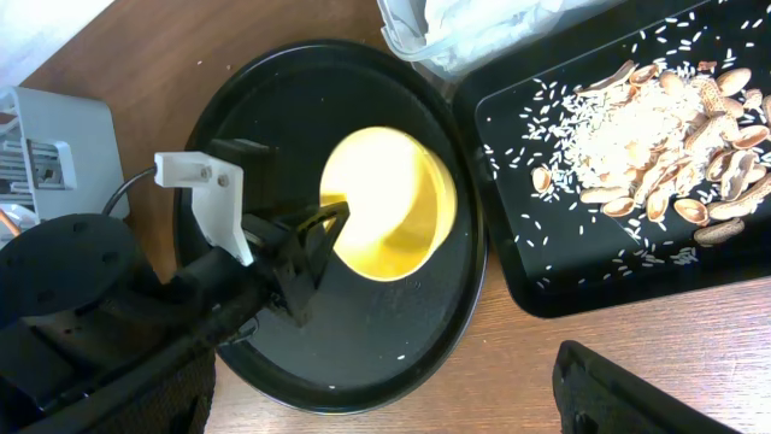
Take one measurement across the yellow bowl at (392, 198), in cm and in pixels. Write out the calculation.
True span ≈ 11.6 cm
Edge pixels: (335, 250), (433, 152)
Apparent span = √((433 - 335)² + (250 - 152)²) = 139 px
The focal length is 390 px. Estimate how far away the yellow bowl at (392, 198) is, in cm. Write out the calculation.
Distance = focal length × true span / apparent span = 390 × 11.6 / 139 = 32.5 cm
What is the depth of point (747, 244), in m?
0.254
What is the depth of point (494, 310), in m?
0.328
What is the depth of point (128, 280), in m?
0.180
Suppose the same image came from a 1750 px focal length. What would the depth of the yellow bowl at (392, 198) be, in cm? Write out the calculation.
Distance = focal length × true span / apparent span = 1750 × 11.6 / 139 = 146.0 cm
